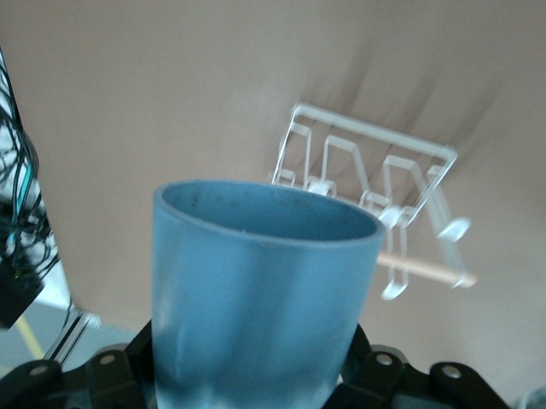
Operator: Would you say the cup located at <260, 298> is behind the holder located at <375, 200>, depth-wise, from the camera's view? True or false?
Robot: False.
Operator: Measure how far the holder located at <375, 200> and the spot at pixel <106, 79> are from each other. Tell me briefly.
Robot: Around 16.9 inches, point to point.
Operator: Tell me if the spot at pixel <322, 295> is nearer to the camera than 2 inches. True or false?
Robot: False.
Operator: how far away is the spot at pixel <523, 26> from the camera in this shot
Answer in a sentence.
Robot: Its depth is about 13.8 inches.
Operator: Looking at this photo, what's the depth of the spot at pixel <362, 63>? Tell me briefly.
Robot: 15.6 inches, roughly.
